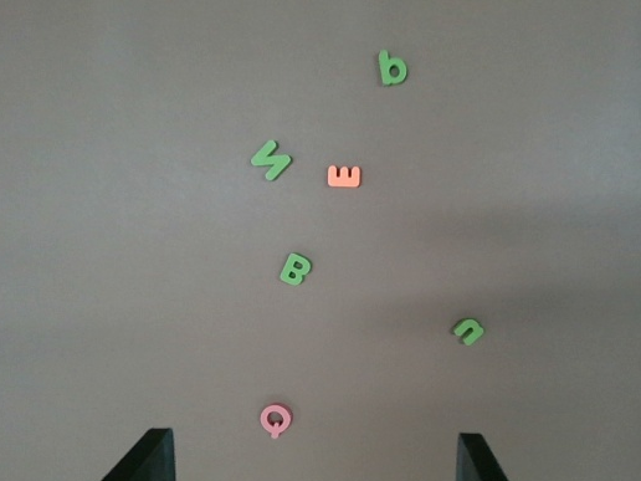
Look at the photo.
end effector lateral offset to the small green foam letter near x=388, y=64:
50 mm right
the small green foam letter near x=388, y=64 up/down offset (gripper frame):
240 mm up
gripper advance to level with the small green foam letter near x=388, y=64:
327 mm
